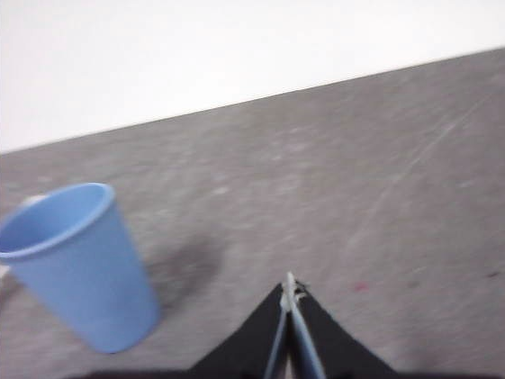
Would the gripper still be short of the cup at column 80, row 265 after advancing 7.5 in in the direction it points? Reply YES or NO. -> NO
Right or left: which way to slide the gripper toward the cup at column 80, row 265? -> For the cup at column 80, row 265, it's left.
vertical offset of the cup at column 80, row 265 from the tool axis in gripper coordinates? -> It's 1.8 in down in the gripper's frame.
